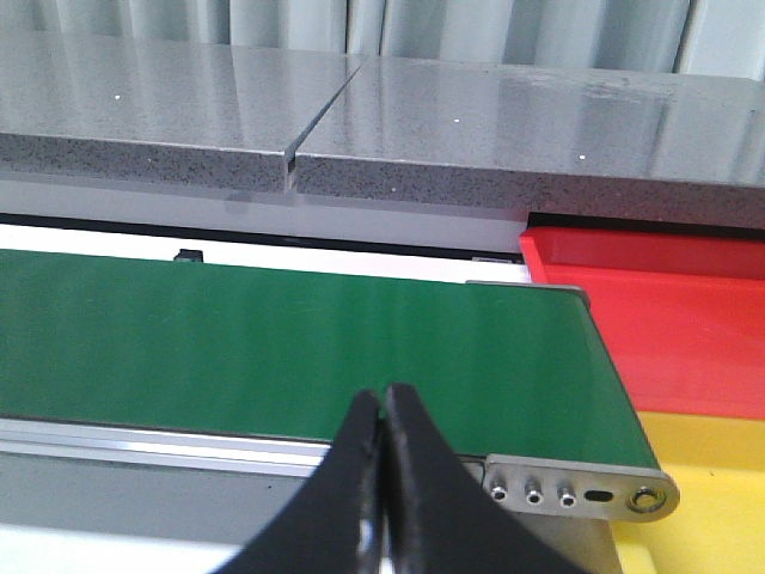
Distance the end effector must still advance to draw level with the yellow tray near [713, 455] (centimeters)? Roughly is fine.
19 centimeters
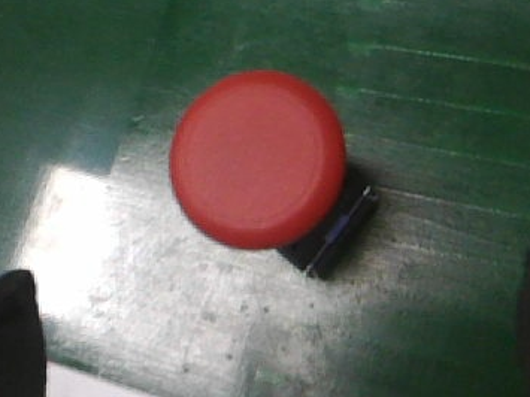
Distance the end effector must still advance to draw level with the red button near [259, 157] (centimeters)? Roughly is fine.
4 centimeters
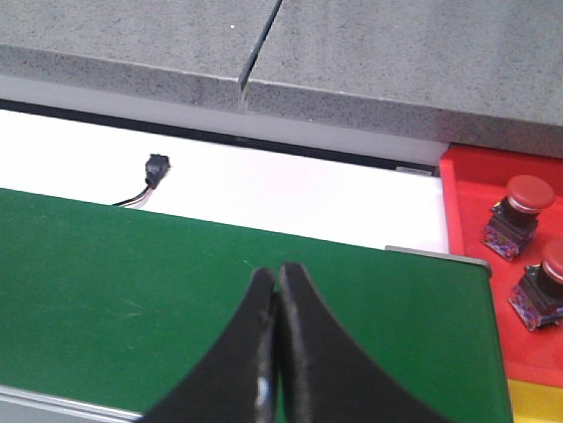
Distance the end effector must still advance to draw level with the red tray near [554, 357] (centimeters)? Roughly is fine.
22 centimeters
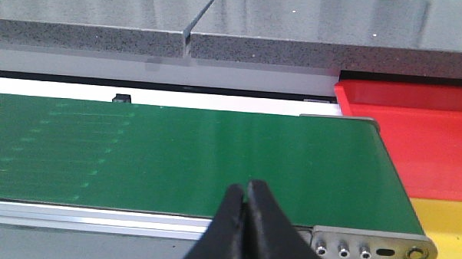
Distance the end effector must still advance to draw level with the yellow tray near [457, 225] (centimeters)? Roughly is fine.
19 centimeters
